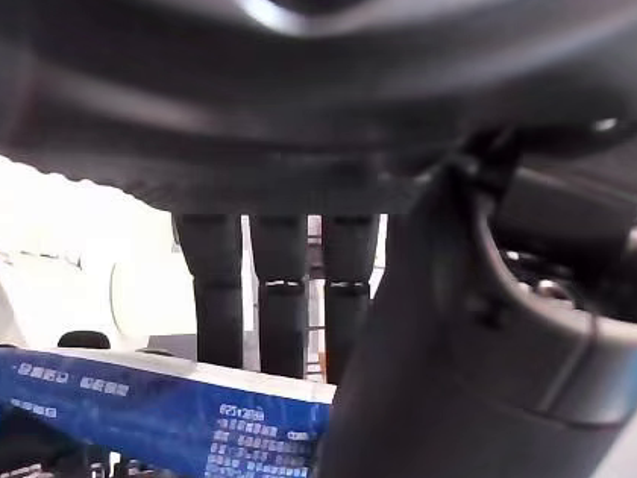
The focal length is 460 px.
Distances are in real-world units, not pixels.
### If I drew a straight line from point (88,405) to point (401,425), how long would it be?
9 cm

### If I drew a straight line from point (311,404) to point (473,342), how long would it be?
5 cm

### If I drew a straight line from point (247,415) to point (395,249), how long would it be?
6 cm

### what depth is point (473,342) at
5 cm

### please estimate depth for point (88,405)
11 cm

### Compute the depth of point (401,425) in camera coordinates.
6 cm

### Tell which is farther away: point (290,261) or point (311,404).
Point (290,261)

